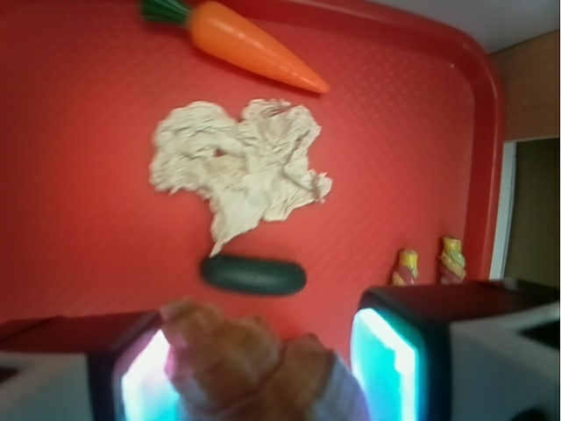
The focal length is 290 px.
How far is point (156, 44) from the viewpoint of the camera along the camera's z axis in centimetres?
17.6

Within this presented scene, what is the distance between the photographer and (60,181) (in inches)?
6.87

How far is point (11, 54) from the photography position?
15.9 cm

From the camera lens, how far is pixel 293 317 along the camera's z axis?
21.0cm

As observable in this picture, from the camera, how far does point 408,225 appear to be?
0.731 feet

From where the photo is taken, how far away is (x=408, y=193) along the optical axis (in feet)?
0.724

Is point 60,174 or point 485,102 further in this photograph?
point 485,102

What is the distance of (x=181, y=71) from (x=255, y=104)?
0.169 ft

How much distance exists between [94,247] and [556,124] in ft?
1.062

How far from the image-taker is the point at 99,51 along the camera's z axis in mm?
170

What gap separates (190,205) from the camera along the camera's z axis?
0.623 feet

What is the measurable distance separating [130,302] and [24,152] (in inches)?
4.58

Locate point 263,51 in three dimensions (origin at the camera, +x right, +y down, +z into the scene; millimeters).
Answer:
(-2, -101, 174)

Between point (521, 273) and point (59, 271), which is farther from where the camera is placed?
point (521, 273)

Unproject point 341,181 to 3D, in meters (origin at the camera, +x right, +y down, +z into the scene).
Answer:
(0.054, -0.024, 0.209)

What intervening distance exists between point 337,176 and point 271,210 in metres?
0.056

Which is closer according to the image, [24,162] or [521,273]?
[24,162]

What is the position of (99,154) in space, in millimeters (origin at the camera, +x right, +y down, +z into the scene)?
(-105, -38, 177)

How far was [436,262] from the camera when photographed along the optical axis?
0.755ft

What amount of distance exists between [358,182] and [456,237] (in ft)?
0.333

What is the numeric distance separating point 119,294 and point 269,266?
0.101m
